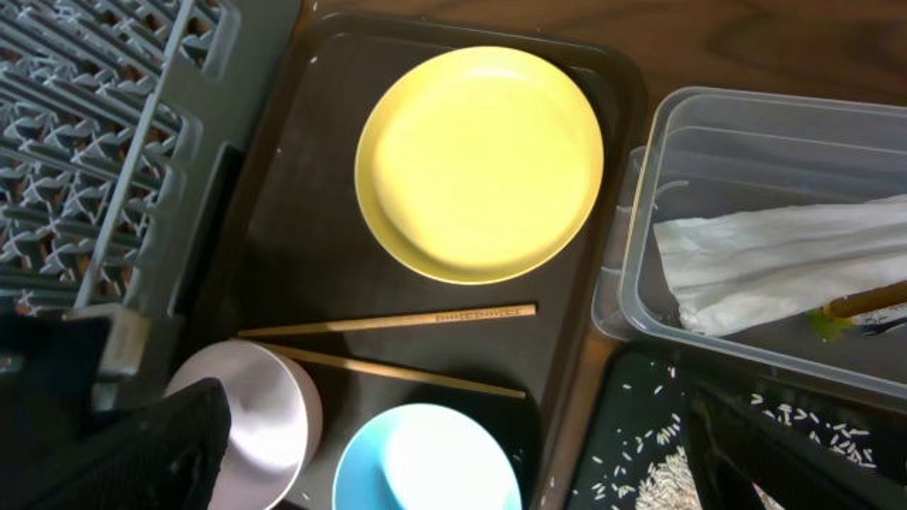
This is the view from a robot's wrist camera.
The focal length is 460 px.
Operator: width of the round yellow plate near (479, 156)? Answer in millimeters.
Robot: 186 mm
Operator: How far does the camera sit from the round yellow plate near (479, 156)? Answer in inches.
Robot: 14.2 in
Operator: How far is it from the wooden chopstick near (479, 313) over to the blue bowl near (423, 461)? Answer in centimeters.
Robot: 11.0 cm
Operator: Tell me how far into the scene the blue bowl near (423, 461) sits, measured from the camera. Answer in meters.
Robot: 0.319 m
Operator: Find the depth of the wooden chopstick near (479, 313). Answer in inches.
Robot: 13.3 in
